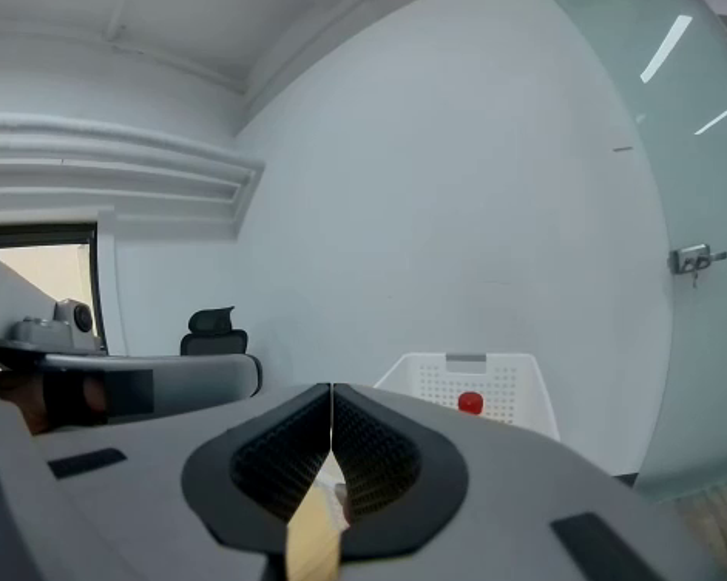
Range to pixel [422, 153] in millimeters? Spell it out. eight hundred ninety millimetres
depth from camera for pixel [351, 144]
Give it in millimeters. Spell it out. one thousand forty-five millimetres
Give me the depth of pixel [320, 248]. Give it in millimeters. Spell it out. one thousand two hundred forty-one millimetres
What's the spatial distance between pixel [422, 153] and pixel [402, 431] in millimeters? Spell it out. one thousand fifty-six millimetres
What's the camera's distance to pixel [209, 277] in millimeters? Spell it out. one thousand four hundred eighty-one millimetres
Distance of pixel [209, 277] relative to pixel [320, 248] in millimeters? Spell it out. nine hundred twenty-eight millimetres
